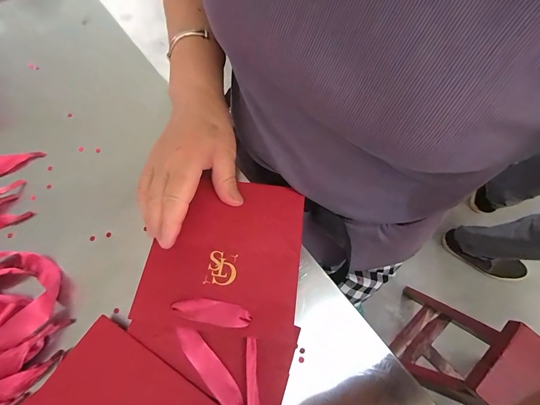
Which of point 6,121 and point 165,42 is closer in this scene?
point 6,121

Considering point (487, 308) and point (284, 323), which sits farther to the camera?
point (487, 308)

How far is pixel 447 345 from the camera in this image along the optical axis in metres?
0.922

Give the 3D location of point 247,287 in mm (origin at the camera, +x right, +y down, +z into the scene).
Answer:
(-20, 75, 234)

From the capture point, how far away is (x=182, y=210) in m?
0.225

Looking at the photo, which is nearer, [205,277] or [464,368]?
[205,277]

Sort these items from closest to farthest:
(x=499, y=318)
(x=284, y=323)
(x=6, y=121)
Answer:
(x=284, y=323)
(x=6, y=121)
(x=499, y=318)

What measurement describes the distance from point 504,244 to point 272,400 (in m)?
0.997

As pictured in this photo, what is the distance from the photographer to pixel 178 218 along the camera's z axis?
223 mm

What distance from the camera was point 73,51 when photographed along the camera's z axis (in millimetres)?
341

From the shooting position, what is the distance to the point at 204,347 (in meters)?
0.218

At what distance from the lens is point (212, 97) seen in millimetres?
245

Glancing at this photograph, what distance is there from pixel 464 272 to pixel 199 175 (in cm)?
128.9

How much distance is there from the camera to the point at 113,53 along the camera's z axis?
355 mm

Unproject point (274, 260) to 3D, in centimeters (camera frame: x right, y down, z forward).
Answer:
(0.4, 5.2, 24.0)

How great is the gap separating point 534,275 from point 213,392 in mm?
1225

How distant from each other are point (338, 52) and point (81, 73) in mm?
321

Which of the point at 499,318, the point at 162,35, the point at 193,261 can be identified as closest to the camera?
the point at 193,261

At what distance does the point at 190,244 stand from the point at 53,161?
0.195 metres

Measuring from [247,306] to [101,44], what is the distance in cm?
37.9

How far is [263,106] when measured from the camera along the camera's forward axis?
0.238m

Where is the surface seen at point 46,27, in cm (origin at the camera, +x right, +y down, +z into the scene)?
(-30.3, -23.7, 35.7)

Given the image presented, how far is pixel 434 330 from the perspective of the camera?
2.411 feet
